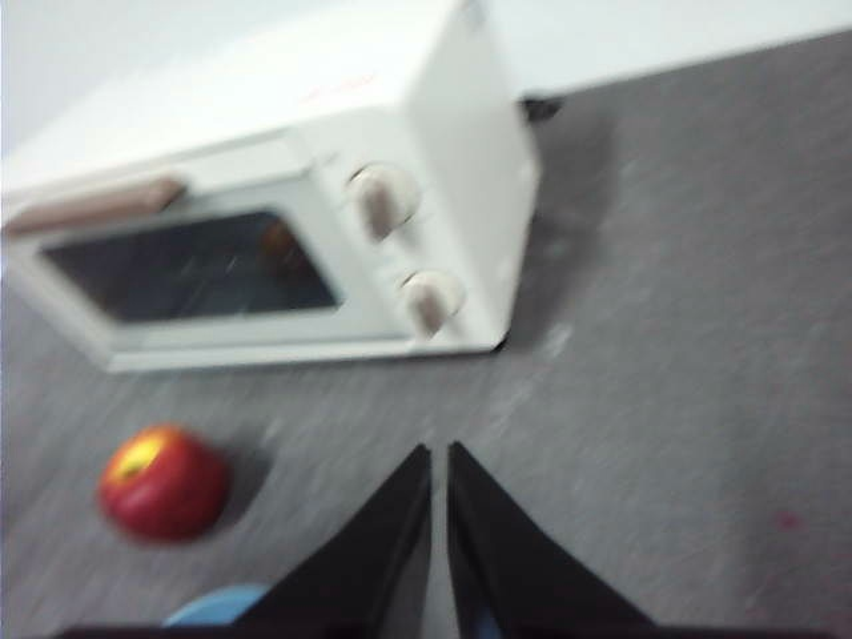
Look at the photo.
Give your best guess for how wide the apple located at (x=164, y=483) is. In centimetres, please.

About 7.5 cm

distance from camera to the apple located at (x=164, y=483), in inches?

About 14.1 in

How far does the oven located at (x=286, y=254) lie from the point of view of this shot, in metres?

About 0.377 m

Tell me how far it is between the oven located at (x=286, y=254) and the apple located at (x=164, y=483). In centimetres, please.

About 15.5 cm

